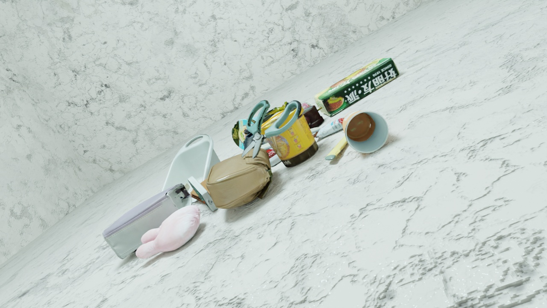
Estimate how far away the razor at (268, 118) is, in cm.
90.7
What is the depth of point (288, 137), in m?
0.870
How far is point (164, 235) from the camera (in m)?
0.840
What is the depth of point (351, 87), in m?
1.151
